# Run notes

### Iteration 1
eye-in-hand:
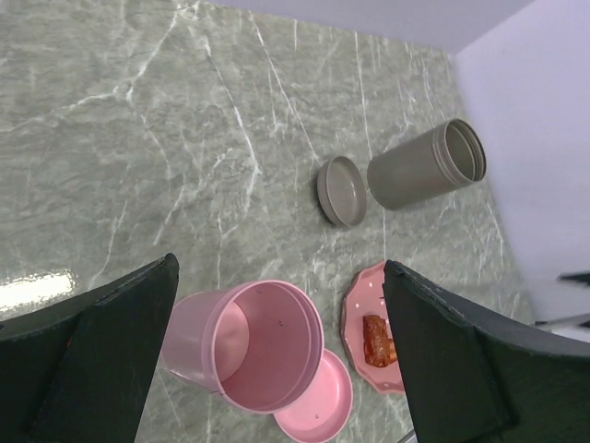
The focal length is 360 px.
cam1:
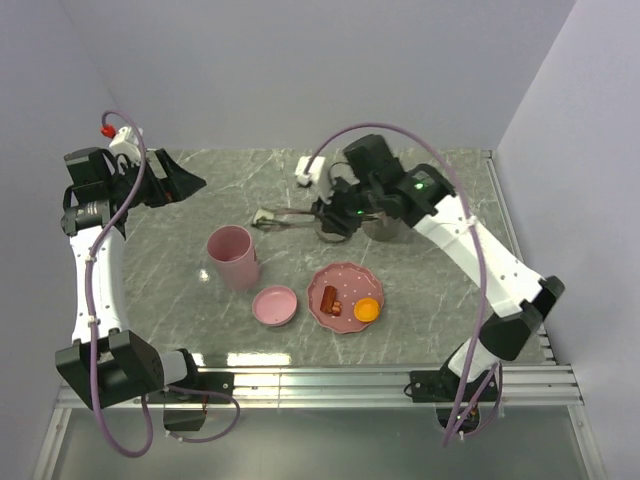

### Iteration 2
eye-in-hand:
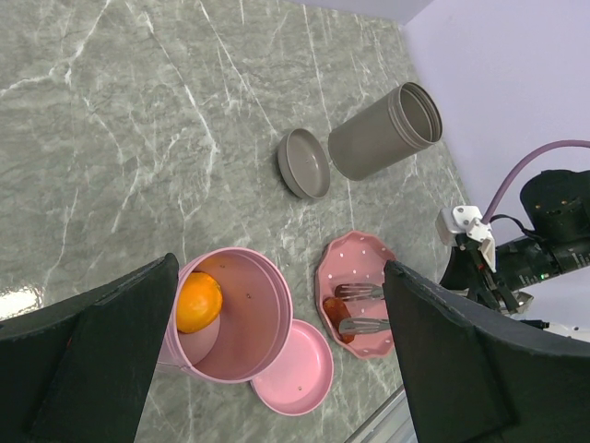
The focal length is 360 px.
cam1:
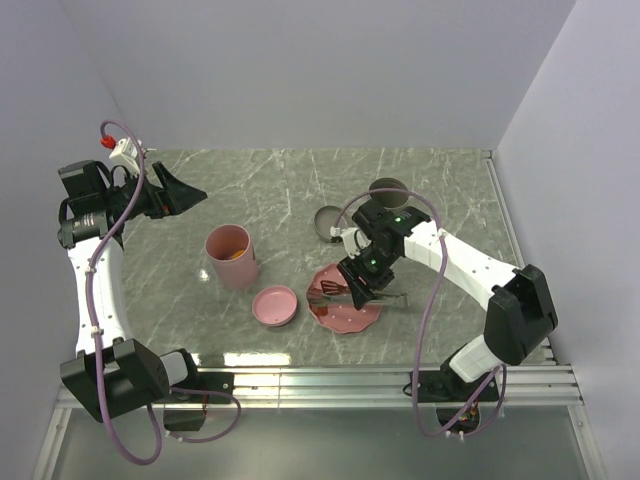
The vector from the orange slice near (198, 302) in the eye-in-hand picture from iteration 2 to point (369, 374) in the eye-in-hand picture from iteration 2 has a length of 31.8 cm.
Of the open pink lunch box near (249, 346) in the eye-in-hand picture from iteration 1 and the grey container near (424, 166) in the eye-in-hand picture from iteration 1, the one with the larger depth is the grey container.
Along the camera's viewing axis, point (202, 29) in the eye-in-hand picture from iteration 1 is 51.0 cm out.
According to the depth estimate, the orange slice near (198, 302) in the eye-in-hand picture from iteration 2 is 36.7 cm from the camera.
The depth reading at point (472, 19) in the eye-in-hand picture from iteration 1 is 79.4 cm.
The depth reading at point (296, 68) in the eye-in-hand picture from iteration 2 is 63.4 cm.
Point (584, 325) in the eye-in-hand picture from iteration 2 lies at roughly 82.4 cm from the camera.
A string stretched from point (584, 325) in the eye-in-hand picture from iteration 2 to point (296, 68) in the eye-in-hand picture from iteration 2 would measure 85.8 cm.
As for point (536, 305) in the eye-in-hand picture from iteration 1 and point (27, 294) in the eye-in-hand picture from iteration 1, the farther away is point (536, 305) in the eye-in-hand picture from iteration 1.
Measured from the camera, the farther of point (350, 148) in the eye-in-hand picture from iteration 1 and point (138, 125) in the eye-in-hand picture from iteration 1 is point (350, 148) in the eye-in-hand picture from iteration 1.
